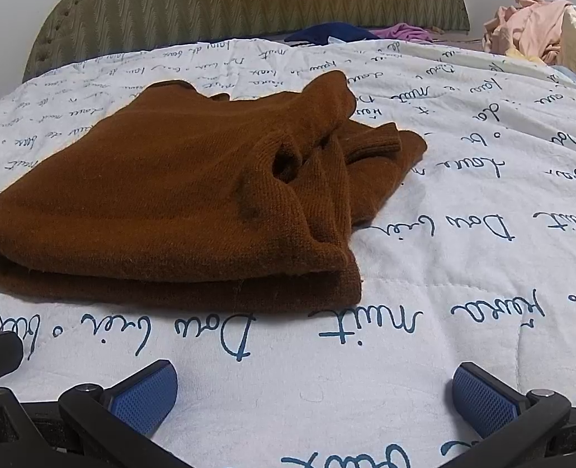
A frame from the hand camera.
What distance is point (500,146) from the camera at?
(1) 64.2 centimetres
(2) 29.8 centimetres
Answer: (2) 29.8 centimetres
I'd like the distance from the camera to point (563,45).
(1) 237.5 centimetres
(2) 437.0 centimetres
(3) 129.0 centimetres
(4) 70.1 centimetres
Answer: (4) 70.1 centimetres
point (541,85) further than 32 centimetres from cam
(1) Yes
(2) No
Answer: (1) Yes
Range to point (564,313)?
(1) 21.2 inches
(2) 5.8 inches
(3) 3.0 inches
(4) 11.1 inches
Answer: (2) 5.8 inches
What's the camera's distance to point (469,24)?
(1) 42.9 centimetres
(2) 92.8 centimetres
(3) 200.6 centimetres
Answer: (3) 200.6 centimetres
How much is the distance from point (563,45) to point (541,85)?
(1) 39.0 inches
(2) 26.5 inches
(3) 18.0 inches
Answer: (3) 18.0 inches
